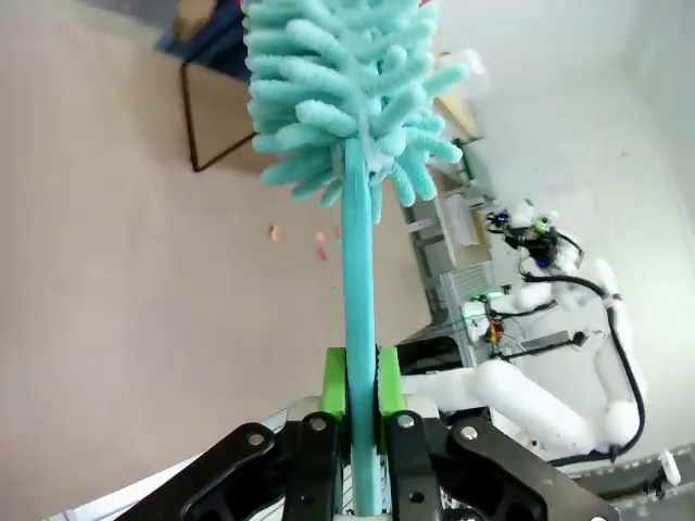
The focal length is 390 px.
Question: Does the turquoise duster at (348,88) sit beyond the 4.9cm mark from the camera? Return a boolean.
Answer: True

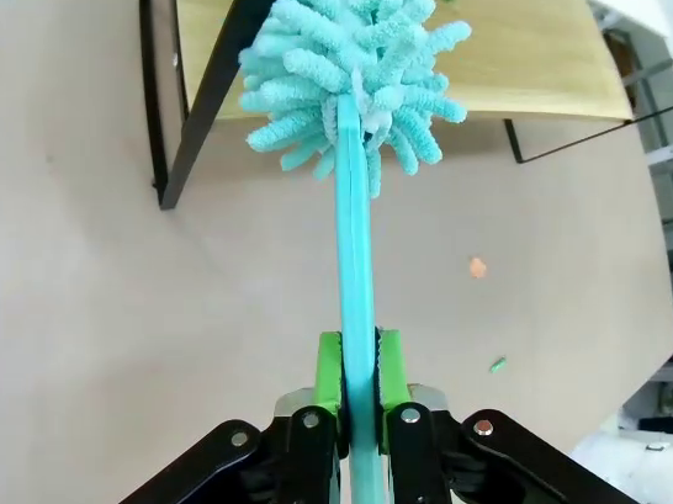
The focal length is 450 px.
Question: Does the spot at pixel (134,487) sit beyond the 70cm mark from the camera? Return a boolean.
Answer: False

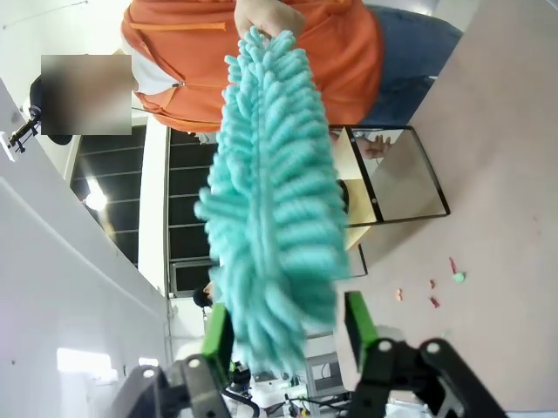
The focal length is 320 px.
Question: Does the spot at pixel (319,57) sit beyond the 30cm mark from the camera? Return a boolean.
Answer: True

